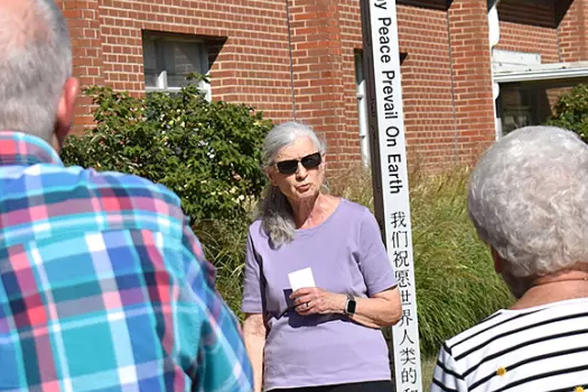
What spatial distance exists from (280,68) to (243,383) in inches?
552

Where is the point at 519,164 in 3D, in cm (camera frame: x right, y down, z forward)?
(47, -7, 311)

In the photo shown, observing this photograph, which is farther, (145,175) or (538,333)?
(145,175)

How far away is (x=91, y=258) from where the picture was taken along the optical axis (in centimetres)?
245

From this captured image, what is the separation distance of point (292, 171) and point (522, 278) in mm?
2732

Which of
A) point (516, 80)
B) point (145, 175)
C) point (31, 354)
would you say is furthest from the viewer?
point (516, 80)

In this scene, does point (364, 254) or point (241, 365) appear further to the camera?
point (364, 254)

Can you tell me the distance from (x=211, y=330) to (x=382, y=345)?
331 centimetres

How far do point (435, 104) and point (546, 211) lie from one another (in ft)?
55.8

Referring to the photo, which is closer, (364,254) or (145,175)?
(364,254)

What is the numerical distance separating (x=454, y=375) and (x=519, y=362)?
132mm

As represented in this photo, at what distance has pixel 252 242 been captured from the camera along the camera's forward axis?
233 inches

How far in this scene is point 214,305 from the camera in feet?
8.36

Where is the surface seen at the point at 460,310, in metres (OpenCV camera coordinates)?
(1.40, 0.97, 12.65)

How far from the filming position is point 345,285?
572cm

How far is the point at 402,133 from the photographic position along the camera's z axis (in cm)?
685

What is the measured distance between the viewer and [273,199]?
19.4ft

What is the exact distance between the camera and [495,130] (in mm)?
21128

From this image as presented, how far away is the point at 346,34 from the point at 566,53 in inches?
326

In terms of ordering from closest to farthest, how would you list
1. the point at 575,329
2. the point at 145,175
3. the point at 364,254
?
the point at 575,329 < the point at 364,254 < the point at 145,175

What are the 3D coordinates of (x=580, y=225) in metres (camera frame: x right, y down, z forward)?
(0.58, 0.06, 3.06)

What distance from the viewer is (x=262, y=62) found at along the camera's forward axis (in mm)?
16145

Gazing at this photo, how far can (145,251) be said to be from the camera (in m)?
2.48
